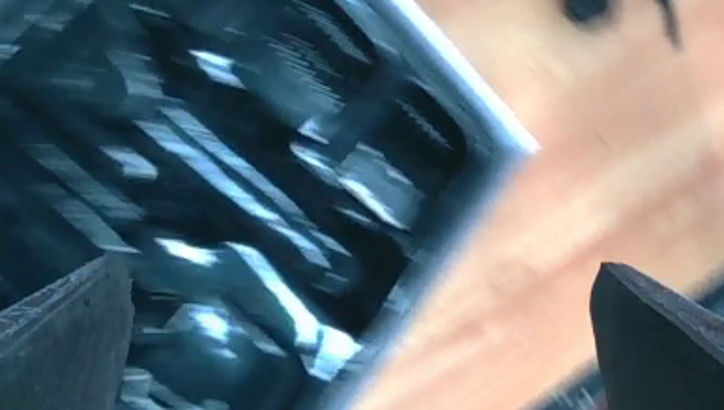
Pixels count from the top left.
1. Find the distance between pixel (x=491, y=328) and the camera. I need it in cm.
Depth: 44.7 centimeters.
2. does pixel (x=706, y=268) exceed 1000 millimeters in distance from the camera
no
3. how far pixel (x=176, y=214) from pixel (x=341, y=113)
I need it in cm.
The distance is about 8.1 centimeters.
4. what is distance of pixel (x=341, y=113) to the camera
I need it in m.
Roughly 0.344 meters from the viewpoint.
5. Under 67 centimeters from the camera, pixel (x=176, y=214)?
yes
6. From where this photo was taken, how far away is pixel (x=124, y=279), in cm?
Its depth is about 14.7 centimeters.
